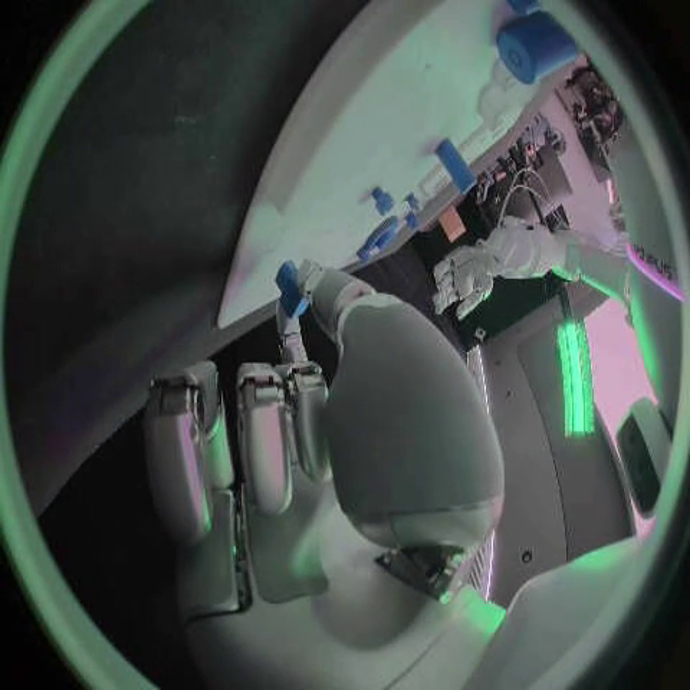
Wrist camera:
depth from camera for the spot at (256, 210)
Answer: The spot at (256, 210) sits 3.2 inches from the camera.
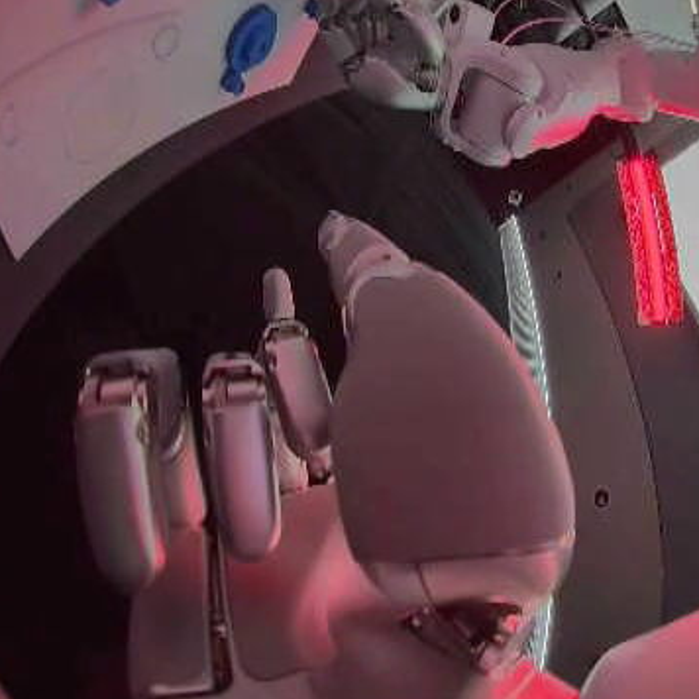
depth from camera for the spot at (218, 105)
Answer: The spot at (218, 105) sits 8.7 inches from the camera.
